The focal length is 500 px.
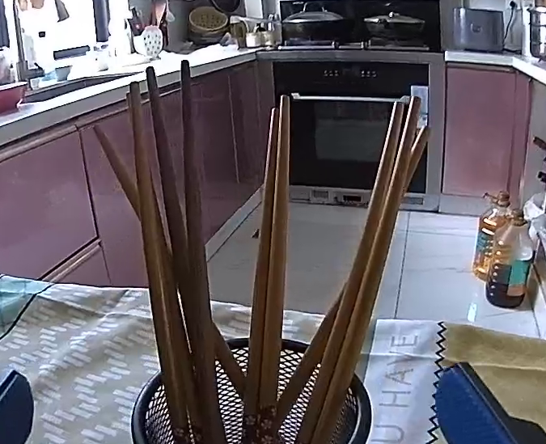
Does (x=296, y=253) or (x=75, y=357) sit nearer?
(x=75, y=357)

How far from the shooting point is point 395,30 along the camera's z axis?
2274 mm

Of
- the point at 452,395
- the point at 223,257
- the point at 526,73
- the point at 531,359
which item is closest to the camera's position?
the point at 452,395

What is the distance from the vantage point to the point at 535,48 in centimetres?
179.2

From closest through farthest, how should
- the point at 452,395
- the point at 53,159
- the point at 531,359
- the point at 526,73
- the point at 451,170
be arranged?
the point at 452,395, the point at 531,359, the point at 53,159, the point at 526,73, the point at 451,170

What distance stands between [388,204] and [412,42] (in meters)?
2.393

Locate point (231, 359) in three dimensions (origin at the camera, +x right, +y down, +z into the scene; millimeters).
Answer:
(-17, 59, 206)

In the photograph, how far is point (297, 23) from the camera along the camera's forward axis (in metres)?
2.397

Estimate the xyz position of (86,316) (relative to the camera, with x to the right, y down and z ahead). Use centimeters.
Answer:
(-16.0, 8.2, 40.2)

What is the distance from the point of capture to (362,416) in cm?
17.2

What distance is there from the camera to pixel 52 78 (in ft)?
5.456

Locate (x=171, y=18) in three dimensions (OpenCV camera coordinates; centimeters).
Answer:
(-52.6, -108.9, 245.1)

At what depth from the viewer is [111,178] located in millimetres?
1335

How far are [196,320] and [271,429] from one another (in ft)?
0.184

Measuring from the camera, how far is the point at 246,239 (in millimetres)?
2262

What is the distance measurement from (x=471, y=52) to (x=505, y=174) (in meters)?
0.612

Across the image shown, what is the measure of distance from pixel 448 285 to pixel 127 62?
166.2cm

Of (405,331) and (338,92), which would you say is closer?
(405,331)

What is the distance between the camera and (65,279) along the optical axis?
45.38 inches

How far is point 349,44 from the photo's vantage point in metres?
2.423

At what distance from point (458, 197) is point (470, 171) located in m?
0.147

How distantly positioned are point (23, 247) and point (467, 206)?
204.7cm

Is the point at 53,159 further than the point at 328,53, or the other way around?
the point at 328,53
